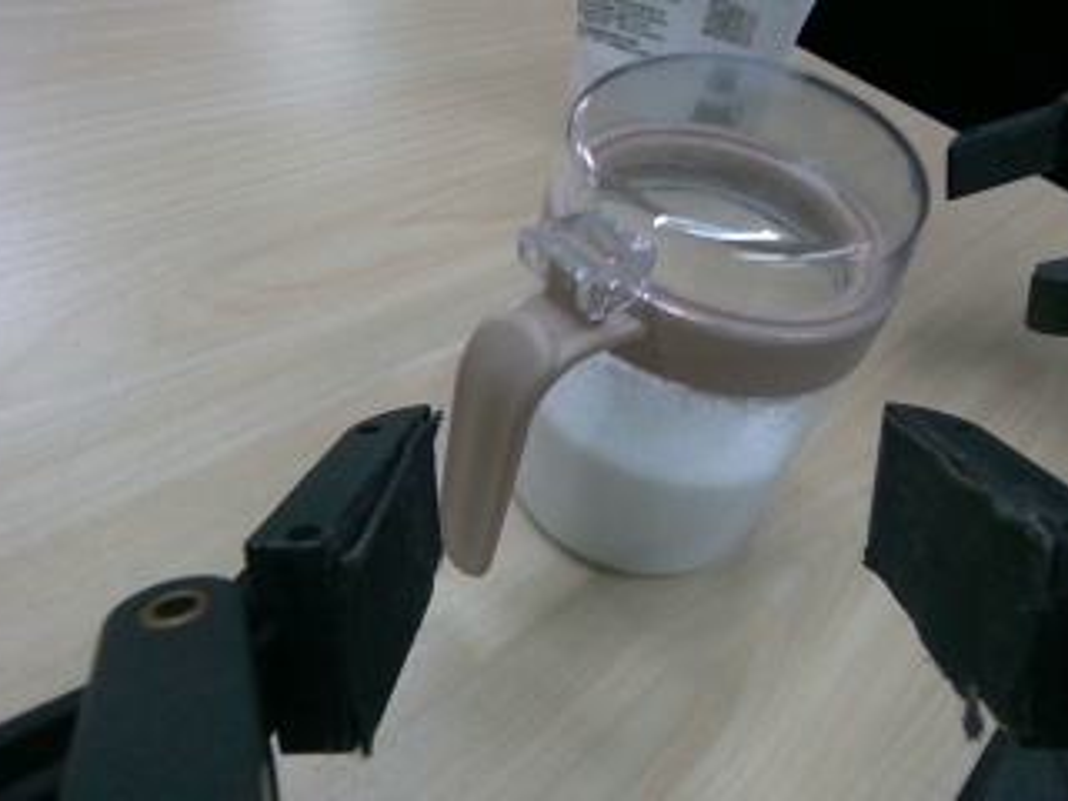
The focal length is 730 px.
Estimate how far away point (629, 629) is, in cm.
19.1
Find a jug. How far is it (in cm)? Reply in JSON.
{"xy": [722, 241], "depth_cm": 13.7}
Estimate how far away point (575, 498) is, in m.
0.18
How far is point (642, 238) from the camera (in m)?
0.13
